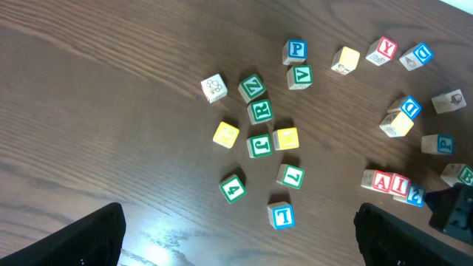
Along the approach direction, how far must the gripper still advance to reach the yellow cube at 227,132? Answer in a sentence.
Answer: The along-axis distance from the fingertips to the yellow cube at 227,132 works out to 0.244 m.
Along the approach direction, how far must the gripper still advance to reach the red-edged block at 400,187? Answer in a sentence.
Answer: The along-axis distance from the fingertips to the red-edged block at 400,187 works out to 0.227 m.
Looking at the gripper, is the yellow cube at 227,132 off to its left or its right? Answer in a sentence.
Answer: Relative to the end effector, the yellow cube at 227,132 falls on the left.
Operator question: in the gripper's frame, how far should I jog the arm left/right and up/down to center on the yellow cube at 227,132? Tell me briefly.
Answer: You'd move 0.016 m left and 0.082 m down.
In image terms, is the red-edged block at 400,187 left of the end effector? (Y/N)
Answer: N
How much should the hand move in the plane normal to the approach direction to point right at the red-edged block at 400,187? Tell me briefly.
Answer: Go 0.254 m right and 0.168 m down.
